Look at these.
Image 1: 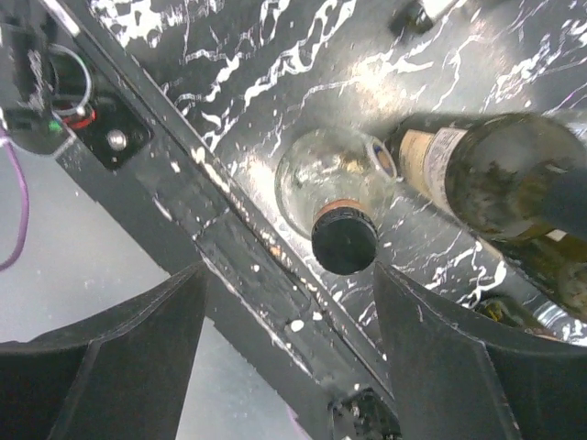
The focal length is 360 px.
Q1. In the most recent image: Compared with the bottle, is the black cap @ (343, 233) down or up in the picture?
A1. up

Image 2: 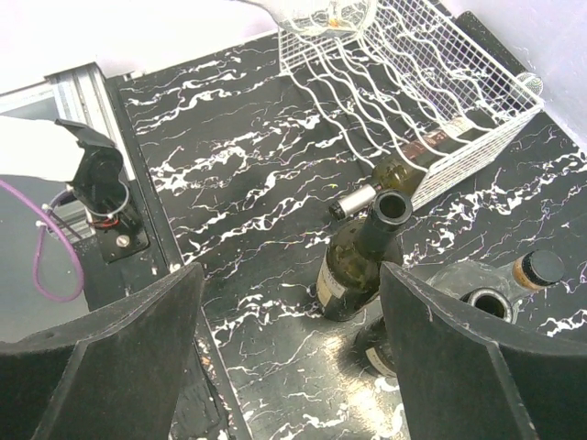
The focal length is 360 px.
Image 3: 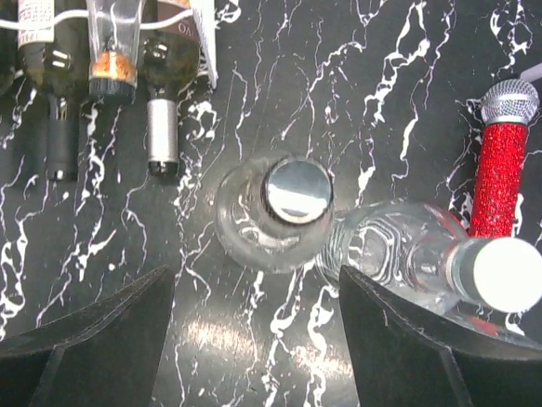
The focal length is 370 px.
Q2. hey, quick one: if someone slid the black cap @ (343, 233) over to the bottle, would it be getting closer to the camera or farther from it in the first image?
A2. farther

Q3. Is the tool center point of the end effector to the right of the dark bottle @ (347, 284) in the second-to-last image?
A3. No.

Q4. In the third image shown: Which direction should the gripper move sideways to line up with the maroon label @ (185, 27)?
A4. left

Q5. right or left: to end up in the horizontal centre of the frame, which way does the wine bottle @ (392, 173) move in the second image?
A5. left

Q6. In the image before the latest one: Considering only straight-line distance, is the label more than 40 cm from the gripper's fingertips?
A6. No.

